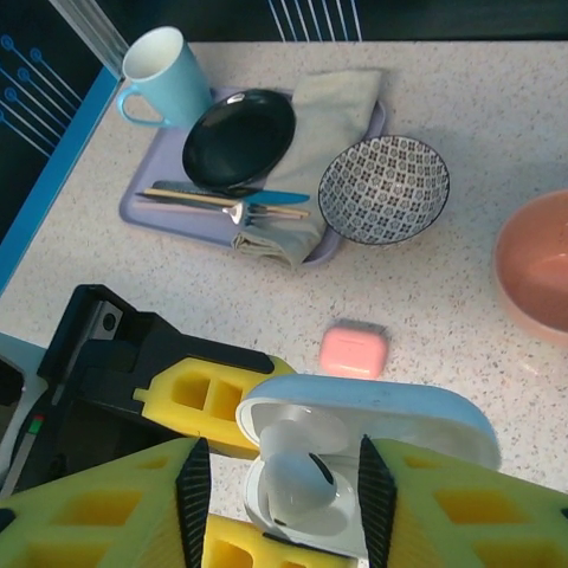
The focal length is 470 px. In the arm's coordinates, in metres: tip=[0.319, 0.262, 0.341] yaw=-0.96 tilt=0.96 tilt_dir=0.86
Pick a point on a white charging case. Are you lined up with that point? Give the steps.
White charging case: pixel (341, 411)
Spot straight below the gripper: (310, 468)
Error right in the image ≈ 0.009 m
Error up in the image ≈ 0.012 m
Image right, in the arm's axes = (cos(yaw), sin(yaw)) = (cos(-0.96), sin(-0.96)) = (0.574, -0.819)
Image up, in the arm's axes = (-sin(yaw), cos(yaw)) = (0.819, 0.574)
Move = error right × image right + error up × image up = 0.009 × (0.574, -0.819) + 0.012 × (0.819, 0.574) = (0.015, 0.000) m
Target = tip + move = (0.319, 0.262) + (0.015, 0.000) = (0.334, 0.262) m
Distance to move = √(0.015² + 0.000²) = 0.015 m
Lined up (within 0.02 m)? 0.015 < 0.02, so yes
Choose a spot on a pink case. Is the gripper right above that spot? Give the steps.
Pink case: pixel (354, 354)
Spot straight below the gripper: (310, 468)
Error right in the image ≈ -0.038 m (as if seen from straight overhead; perspective puts the point's pixel right of the landing spot)
Error up in the image ≈ 0.120 m
Image right, in the arm's axes = (cos(yaw), sin(yaw)) = (cos(-0.96), sin(-0.96)) = (0.574, -0.819)
Image up, in the arm's axes = (-sin(yaw), cos(yaw)) = (0.819, 0.574)
Move = error right × image right + error up × image up = -0.038 × (0.574, -0.819) + 0.120 × (0.819, 0.574) = (0.076, 0.100) m
Target = tip + move = (0.319, 0.262) + (0.076, 0.100) = (0.395, 0.362) m
Distance to move = √(0.076² + 0.100²) = 0.126 m
Lined up (within 0.02 m)? 0.126 ≥ 0.02, so no
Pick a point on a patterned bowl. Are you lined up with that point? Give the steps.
Patterned bowl: pixel (383, 189)
Spot straight below the gripper: (310, 468)
Error right in the image ≈ 0.007 m
Error up in the image ≈ 0.288 m
Image right, in the arm's axes = (cos(yaw), sin(yaw)) = (cos(-0.96), sin(-0.96)) = (0.574, -0.819)
Image up, in the arm's axes = (-sin(yaw), cos(yaw)) = (0.819, 0.574)
Move = error right × image right + error up × image up = 0.007 × (0.574, -0.819) + 0.288 × (0.819, 0.574) = (0.240, 0.160) m
Target = tip + move = (0.319, 0.262) + (0.240, 0.160) = (0.559, 0.422) m
Distance to move = √(0.240² + 0.160²) = 0.288 m
Lined up (within 0.02 m)? 0.288 ≥ 0.02, so no
